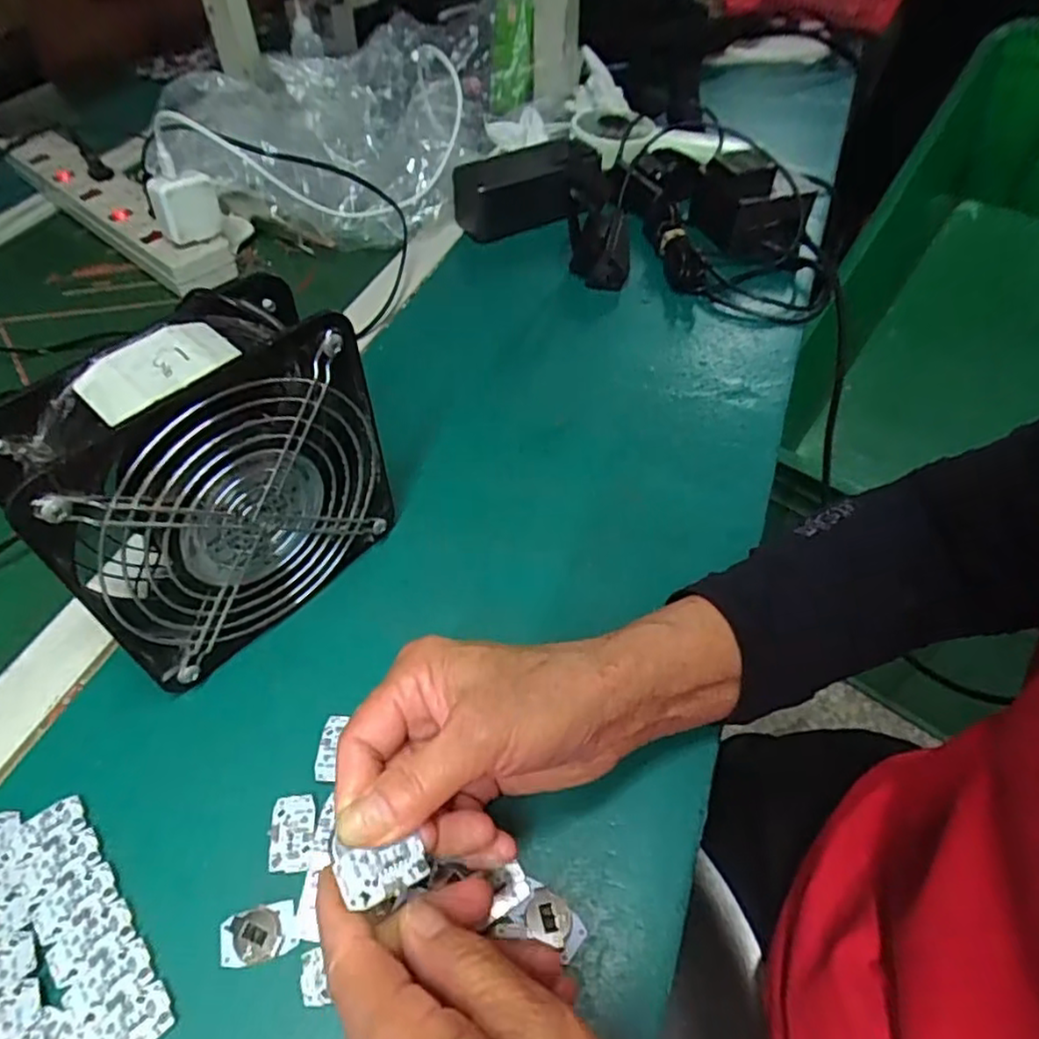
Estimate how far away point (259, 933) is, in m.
0.254
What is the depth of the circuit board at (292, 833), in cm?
27.9
